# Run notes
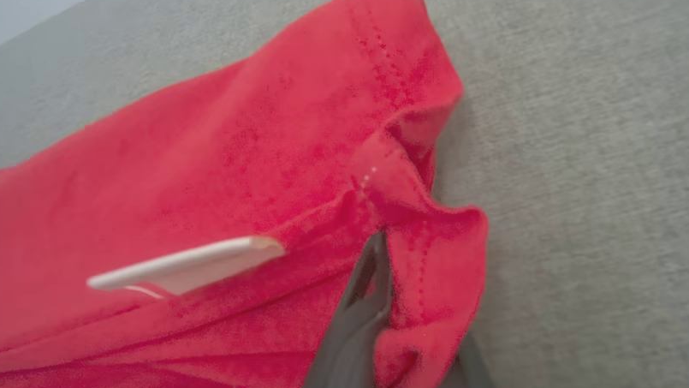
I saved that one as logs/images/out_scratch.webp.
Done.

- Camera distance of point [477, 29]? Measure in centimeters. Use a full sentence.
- The range from the camera to point [477, 29] is 12.8 centimeters.
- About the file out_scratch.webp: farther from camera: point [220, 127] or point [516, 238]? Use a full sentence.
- For point [220, 127] versus point [516, 238], the deeper object is point [220, 127].
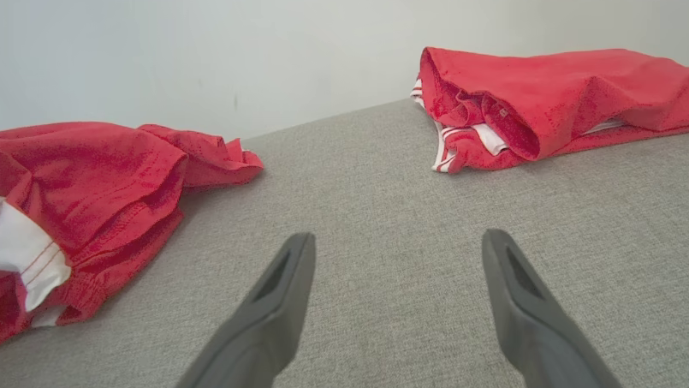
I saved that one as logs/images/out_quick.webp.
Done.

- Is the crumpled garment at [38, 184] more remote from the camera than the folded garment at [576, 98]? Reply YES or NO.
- YES.
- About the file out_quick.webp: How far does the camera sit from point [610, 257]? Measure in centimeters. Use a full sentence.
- The camera depth at point [610, 257] is 18.1 centimeters.
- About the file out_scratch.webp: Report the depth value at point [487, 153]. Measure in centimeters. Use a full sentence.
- The camera sees point [487, 153] at a depth of 10.4 centimeters.
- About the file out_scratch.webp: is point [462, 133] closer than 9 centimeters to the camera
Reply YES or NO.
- NO.
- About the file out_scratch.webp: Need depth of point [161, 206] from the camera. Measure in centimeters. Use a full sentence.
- From where the picture was taken, point [161, 206] is about 13.6 centimeters away.
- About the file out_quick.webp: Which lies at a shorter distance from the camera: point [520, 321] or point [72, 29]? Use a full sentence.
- In the depth comparison of point [520, 321] and point [72, 29], the closer one is point [520, 321].
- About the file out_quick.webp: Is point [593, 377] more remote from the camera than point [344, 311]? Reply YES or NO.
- NO.
